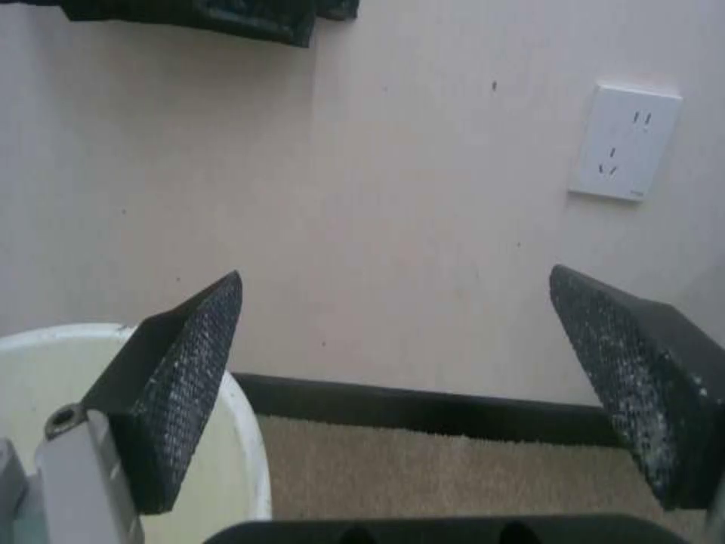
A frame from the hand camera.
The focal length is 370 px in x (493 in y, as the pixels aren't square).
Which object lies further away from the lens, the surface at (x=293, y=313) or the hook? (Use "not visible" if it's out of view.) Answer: not visible
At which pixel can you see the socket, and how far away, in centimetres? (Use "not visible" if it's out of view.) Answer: (x=625, y=141), 38.3 centimeters
